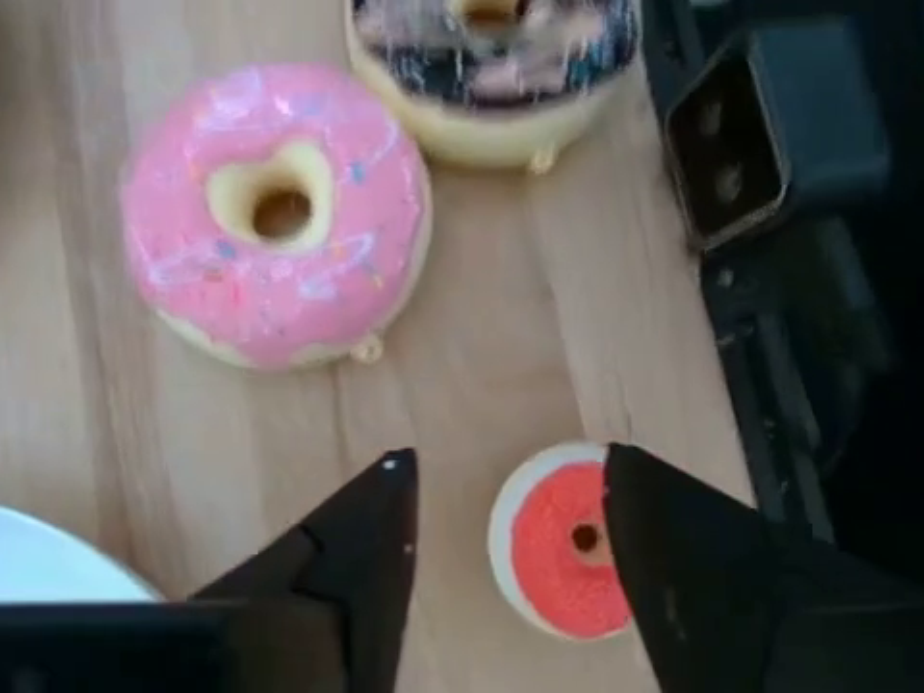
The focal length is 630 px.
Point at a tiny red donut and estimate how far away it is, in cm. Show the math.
Pixel: (564, 564)
Edge pixels: (539, 453), (567, 637)
Apparent span = sqrt((567 - 539)**2 + (637 - 453)**2) = 186 px
True span ~ 4.6 cm
Distance from the camera = focal length * true span / apparent span = 630 * 4.6 / 186 = 15.6 cm
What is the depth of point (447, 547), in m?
0.18
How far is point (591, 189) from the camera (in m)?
0.19
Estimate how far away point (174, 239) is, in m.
0.16
